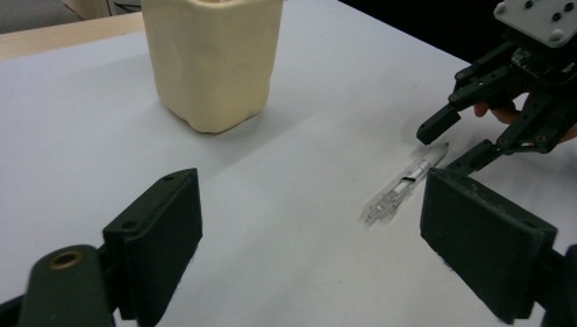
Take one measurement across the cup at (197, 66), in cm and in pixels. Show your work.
Physical size ≈ 9.7 cm
Edges: (153, 66), (272, 66)
Size in the image = 272 - 153 = 119 px
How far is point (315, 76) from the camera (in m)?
0.363
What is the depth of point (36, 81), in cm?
27.3
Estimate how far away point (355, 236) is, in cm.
21.8
